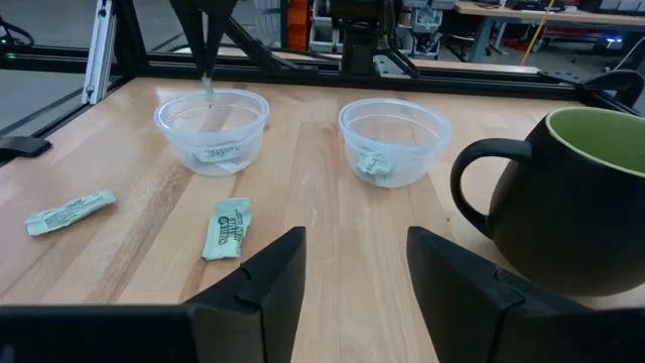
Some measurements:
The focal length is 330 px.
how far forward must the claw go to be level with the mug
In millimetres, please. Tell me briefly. 68 mm more.
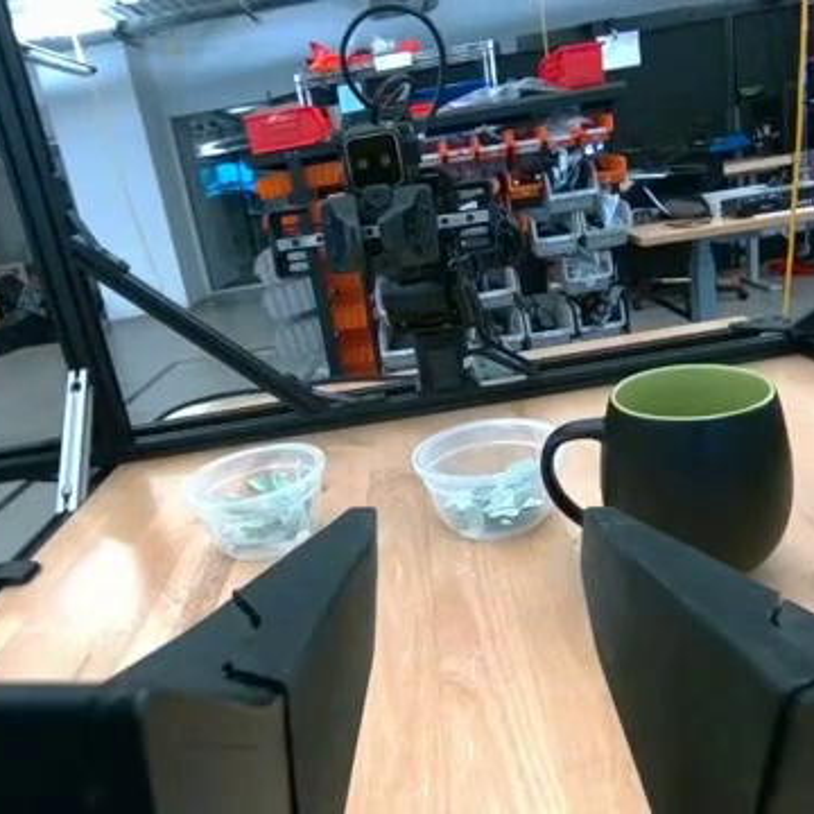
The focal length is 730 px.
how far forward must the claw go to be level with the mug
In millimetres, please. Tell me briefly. 239 mm more.
